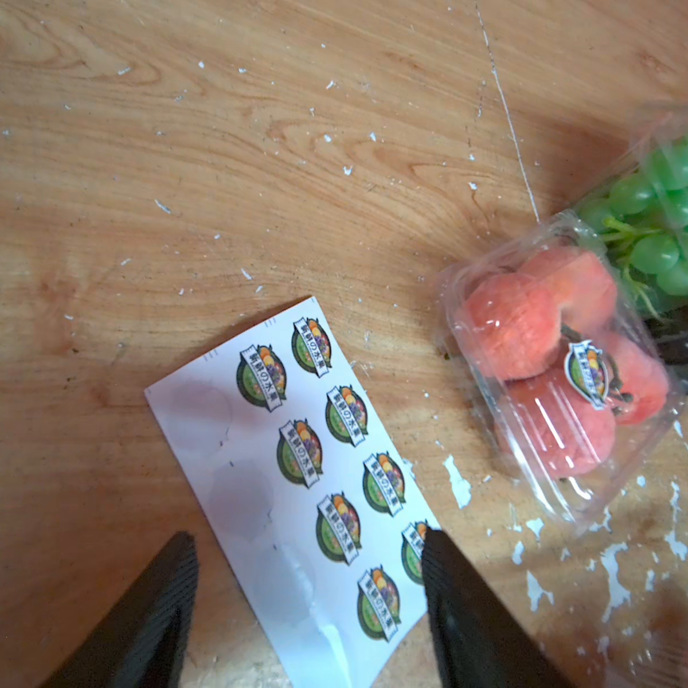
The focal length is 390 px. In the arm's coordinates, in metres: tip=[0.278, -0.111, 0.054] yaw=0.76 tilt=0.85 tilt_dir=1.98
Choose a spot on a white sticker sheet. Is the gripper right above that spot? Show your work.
White sticker sheet: pixel (285, 477)
Going straight down, the gripper lands at: (261, 528)
Error right in the picture ≈ 0.007 m
Error up in the picture ≈ 0.015 m
Picture right, in the arm's axes = (cos(yaw), sin(yaw)) = (cos(0.76), sin(0.76)) = (0.725, 0.689)
Picture up, in the arm's axes = (-sin(yaw), cos(yaw)) = (-0.689, 0.725)
Move = error right · picture right + error up · picture up = 0.007 · (0.725, 0.689) + 0.015 · (-0.689, 0.725) = (-0.005, 0.016) m
Target = tip + move = (0.278, -0.111) + (-0.005, 0.016) = (0.273, -0.095) m
Distance to move = √((-0.005)² + 0.016²) = 0.017 m
Lined up (within 0.02 m)? 0.017 < 0.02, so yes
